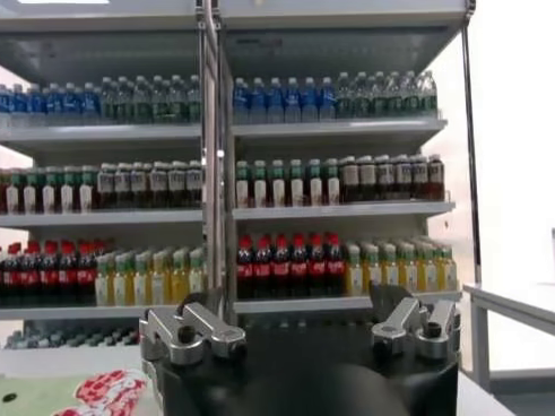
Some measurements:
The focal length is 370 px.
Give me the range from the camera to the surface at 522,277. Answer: 79.2in
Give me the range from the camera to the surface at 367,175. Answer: 58.7in
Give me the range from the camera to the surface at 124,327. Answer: 64.3in
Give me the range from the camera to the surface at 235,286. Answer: 56.8in
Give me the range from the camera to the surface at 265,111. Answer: 61.3in
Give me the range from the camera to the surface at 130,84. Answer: 61.1in
